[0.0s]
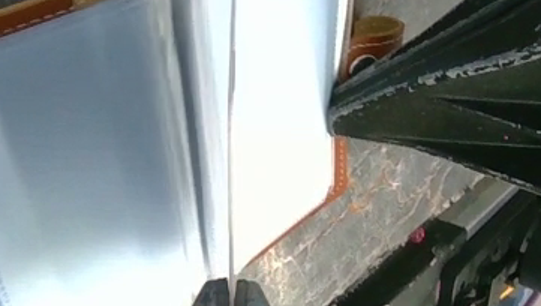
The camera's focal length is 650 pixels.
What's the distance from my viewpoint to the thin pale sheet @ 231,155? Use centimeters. 19.1
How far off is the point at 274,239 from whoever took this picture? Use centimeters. 22.8
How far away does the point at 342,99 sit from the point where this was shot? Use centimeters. 21.2
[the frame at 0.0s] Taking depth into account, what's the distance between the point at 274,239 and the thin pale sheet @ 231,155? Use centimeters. 4.9
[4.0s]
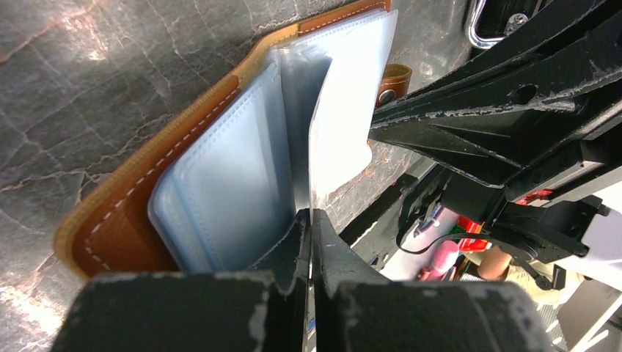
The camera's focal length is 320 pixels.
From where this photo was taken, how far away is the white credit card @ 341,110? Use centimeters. 15.8
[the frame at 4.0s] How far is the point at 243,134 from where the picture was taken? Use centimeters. 10.7
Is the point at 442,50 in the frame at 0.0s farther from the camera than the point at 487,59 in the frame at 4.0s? yes
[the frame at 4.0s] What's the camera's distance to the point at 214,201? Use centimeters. 10.6
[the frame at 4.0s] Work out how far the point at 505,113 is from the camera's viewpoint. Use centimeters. 14.1
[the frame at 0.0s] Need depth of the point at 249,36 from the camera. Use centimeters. 18.0
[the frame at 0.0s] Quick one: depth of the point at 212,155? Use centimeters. 18.2
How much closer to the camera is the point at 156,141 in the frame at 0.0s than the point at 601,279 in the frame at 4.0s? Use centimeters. 13.2
